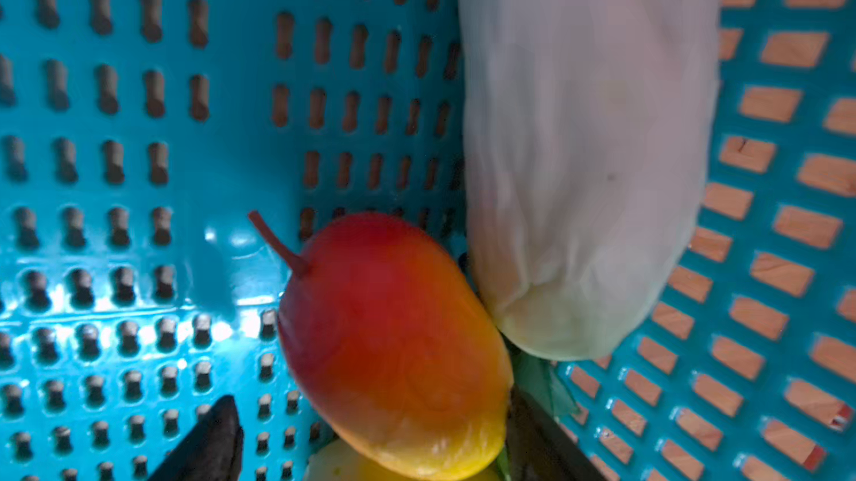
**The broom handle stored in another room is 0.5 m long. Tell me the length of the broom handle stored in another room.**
The broom handle is 0.5 m long.

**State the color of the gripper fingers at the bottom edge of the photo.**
Black

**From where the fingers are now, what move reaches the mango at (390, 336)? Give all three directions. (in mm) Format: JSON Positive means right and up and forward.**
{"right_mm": 4, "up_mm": 27, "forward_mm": -4}

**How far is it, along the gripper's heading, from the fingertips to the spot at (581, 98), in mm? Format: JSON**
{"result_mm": 8}

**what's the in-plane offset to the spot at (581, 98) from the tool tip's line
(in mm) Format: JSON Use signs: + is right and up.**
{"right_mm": 39, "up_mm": 70}

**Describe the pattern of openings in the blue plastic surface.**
Rows of elongated slots

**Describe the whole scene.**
A mango with a short stem, shaded from red to yellow, sits in a blue plastic basket with many openings. A pale, whitish-green object lies beside it, and part of something yellow shows underneath. Two dark gripper fingers are visible near the bottom edge.

